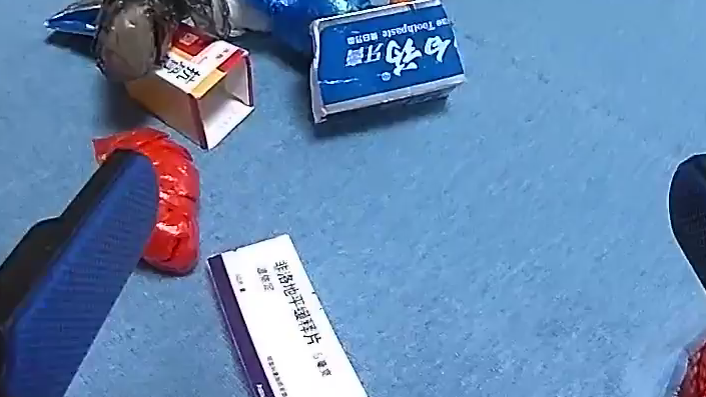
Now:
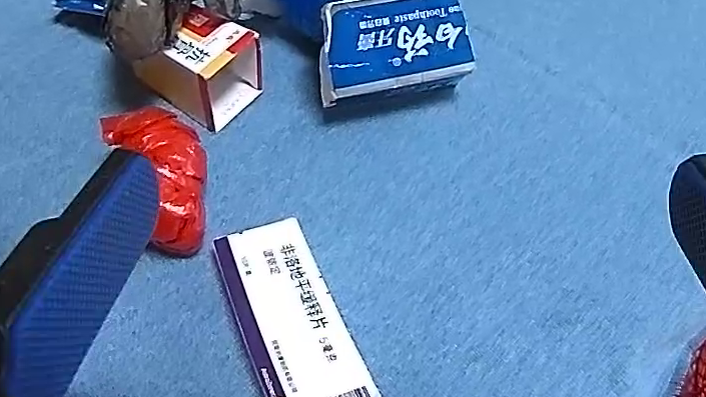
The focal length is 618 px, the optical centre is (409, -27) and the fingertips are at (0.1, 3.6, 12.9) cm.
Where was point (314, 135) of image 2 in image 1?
[307, 150]
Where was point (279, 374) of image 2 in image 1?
[275, 390]
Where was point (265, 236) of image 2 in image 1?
[259, 253]
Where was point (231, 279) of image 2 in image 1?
[226, 296]
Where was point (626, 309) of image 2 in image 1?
[622, 315]
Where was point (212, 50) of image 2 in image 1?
[203, 69]
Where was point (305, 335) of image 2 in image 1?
[299, 351]
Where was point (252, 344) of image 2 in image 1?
[248, 360]
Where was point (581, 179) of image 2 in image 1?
[576, 184]
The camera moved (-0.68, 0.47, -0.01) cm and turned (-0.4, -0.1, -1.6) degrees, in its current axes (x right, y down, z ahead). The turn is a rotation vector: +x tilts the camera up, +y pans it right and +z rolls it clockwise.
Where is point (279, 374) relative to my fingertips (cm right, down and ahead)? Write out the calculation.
Match in image 1: (275, 390)
Lens distortion: too large to triangulate
Depth ~ 21.5 cm
Right of the camera ~ -5.4 cm
Down from the camera ~ 16.8 cm
Offset = (right, down, depth) - fingertips = (-5.4, 16.8, 21.5) - (0.1, 3.6, 12.9) = (-5.5, 13.2, 8.6) cm
If I closed now, would that point be between the fingertips? no
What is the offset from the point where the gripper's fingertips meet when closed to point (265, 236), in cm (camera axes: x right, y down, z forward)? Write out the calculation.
Match in image 1: (259, 253)
Lens distortion: too large to triangulate
Depth ~ 27.0 cm
Right of the camera ~ -6.8 cm
Down from the camera ~ 12.5 cm
Offset = (right, down, depth) - fingertips = (-6.8, 12.5, 27.0) - (0.1, 3.6, 12.9) = (-6.9, 8.9, 14.1) cm
If I closed now, would that point be between the fingertips? no
